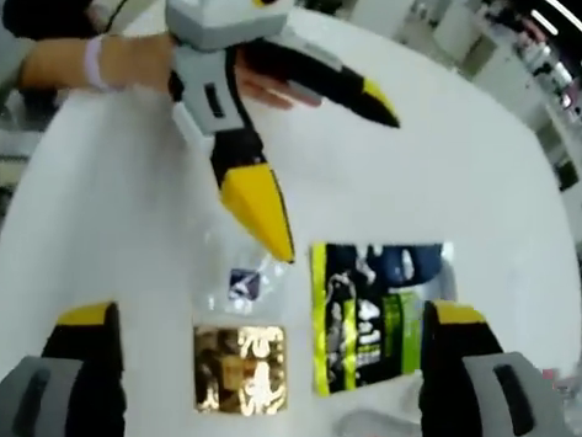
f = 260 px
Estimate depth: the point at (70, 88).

18.5cm

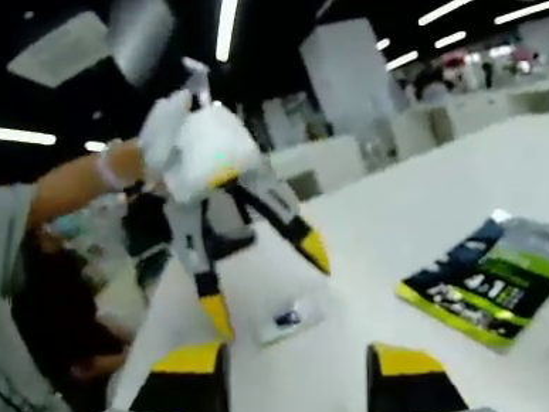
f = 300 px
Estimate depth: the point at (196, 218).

24.2cm

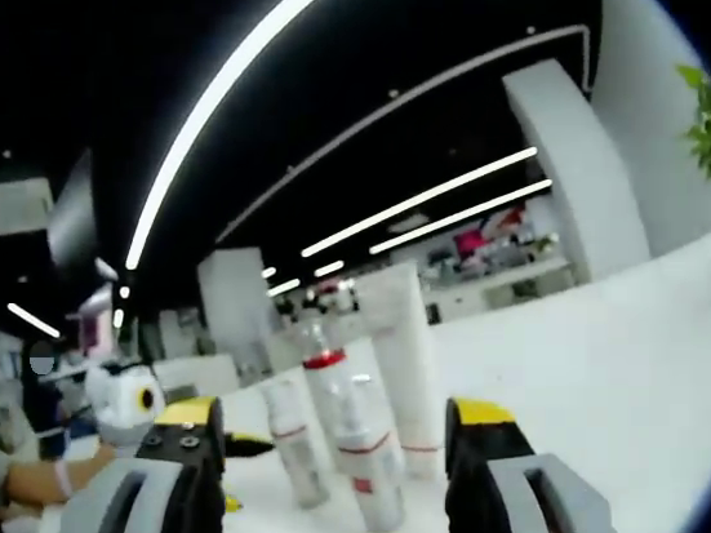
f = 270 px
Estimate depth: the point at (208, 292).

422.6cm

